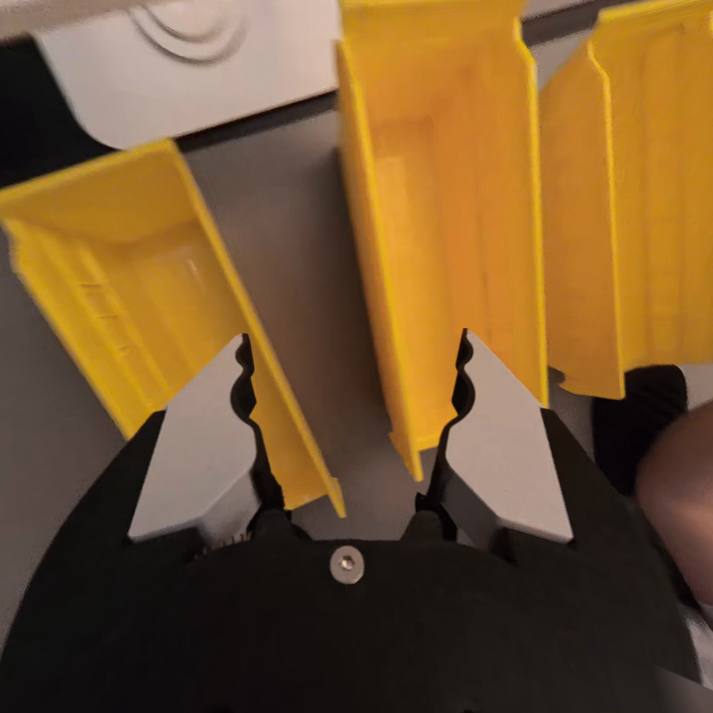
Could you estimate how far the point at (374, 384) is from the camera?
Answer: 12.8 inches.
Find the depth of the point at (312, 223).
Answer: 11.1 inches.
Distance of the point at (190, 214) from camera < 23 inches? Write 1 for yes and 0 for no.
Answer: 1
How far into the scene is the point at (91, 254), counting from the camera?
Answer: 8.5 inches.
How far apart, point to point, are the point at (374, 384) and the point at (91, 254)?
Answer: 10.2 inches.
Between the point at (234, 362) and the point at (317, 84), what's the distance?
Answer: 11.0 inches.
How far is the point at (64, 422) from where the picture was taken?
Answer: 11.0 inches.
